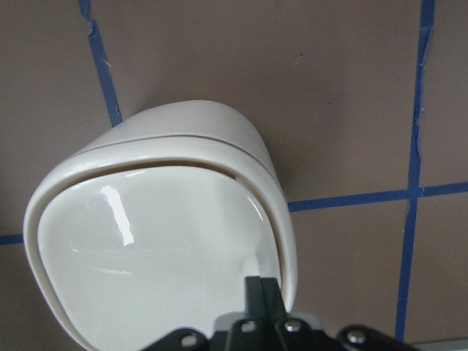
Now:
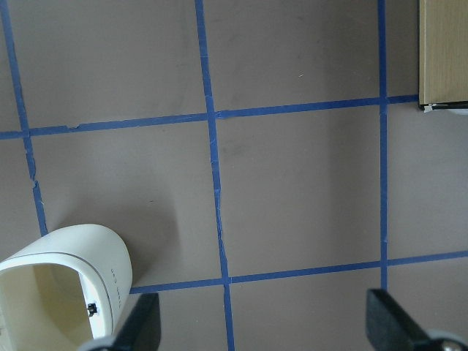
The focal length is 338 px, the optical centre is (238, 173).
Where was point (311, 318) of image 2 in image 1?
out of view
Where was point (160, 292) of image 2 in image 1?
[306, 213]
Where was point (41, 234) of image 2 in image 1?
[112, 121]
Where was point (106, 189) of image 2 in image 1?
[221, 32]
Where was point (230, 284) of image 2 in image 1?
[420, 199]
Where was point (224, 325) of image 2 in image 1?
[400, 259]
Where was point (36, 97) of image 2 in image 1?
out of view
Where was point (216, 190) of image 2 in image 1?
[423, 29]
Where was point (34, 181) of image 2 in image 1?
[90, 22]
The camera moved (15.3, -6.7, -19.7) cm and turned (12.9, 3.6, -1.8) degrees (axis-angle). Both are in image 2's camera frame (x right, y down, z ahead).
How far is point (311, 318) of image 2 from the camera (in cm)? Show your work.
Match in image 1: out of view, so can't triangulate
Depth ≈ 51.3 cm
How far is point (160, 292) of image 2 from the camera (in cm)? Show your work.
Match in image 1: (306, 213)
Lens distortion: small
Corrected for the turn = (306, 213) rotated by (-12.9, -3.6, 1.8) degrees = (285, 295)
Parallax in x = 285 − 160 = 125 px
Pixels from centre = 285 − 238 = 47 px
Depth = (focal length × move right − pixels from centre × move ahead) ÷ parallax = (338 × 15.3 − 47 × (-19.7)) ÷ 125 = (5171.4 − (-925.9)) ÷ 125 = 6097.3 ÷ 125 = 48.8 cm
